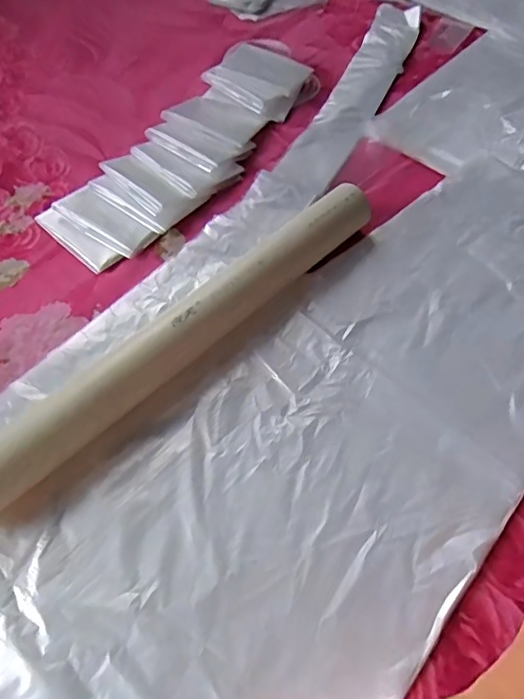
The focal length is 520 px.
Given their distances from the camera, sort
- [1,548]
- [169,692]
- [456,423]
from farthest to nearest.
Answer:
[456,423], [1,548], [169,692]

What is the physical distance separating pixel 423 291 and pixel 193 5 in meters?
0.46

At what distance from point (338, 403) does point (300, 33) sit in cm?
44.4

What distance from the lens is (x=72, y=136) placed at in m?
0.50

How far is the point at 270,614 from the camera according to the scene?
29.3 cm

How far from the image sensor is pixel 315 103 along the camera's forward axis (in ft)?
1.73

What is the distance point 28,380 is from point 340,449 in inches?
8.63

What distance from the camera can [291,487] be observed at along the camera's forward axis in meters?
0.33

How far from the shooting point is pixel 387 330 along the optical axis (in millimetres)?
387

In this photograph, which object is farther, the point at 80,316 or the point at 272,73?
the point at 272,73

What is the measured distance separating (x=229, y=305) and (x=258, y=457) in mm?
107

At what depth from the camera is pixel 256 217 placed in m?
0.43

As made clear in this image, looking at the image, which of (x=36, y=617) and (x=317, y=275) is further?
(x=317, y=275)

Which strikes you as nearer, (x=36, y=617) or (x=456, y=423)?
(x=36, y=617)

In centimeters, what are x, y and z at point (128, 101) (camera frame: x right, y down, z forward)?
(-13.7, -25.5, 53.3)

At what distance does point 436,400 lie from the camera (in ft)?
1.17

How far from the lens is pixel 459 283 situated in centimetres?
40.6

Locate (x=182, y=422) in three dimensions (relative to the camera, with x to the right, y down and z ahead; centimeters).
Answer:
(-5.3, 4.9, 34.8)

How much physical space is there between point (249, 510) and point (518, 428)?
186 millimetres

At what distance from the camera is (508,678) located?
0.20 m

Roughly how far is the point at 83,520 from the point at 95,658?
75mm

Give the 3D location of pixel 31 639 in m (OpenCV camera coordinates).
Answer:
(-0.125, 0.158, 0.281)

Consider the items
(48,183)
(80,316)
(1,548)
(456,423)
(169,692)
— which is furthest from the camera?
(48,183)
